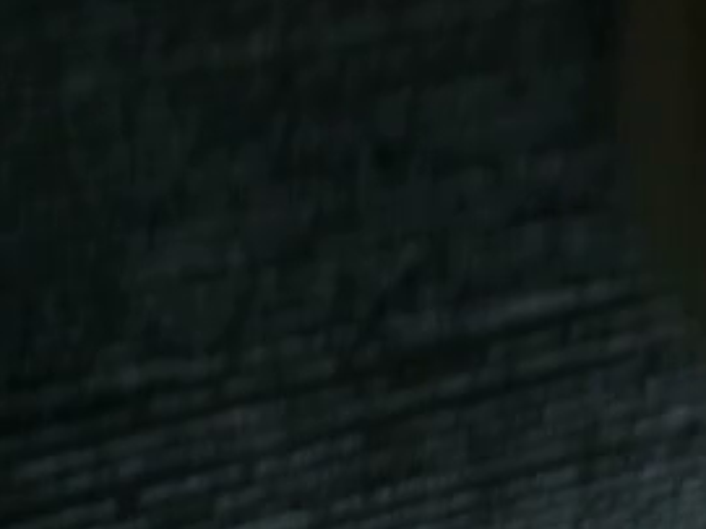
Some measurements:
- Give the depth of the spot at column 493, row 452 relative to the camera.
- 24 centimeters.
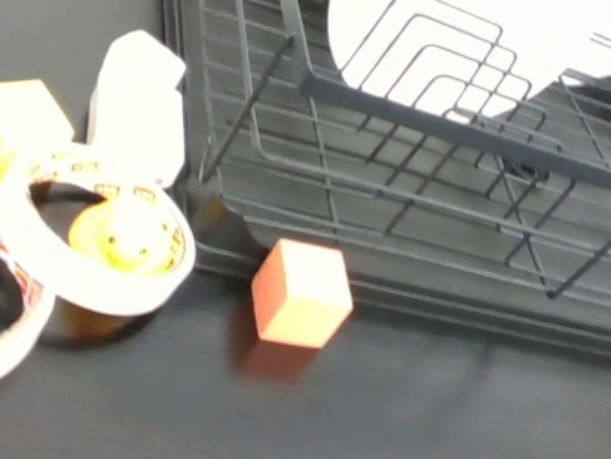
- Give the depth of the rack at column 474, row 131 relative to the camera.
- 42 centimeters.
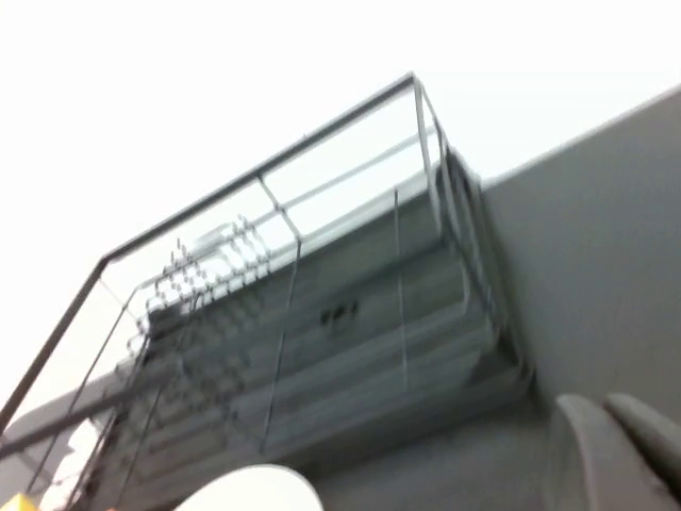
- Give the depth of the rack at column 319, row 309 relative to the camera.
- 39 centimeters.
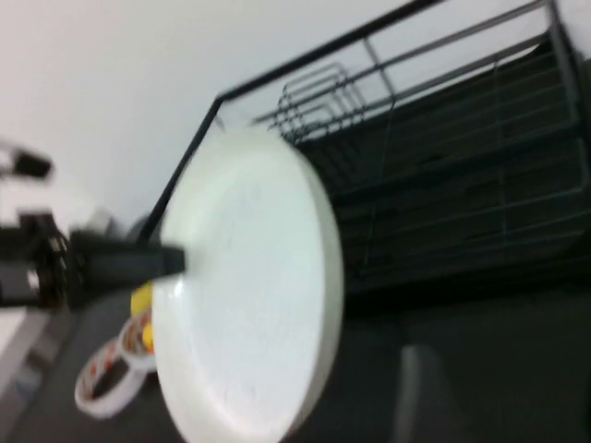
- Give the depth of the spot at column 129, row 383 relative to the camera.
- 55 centimeters.
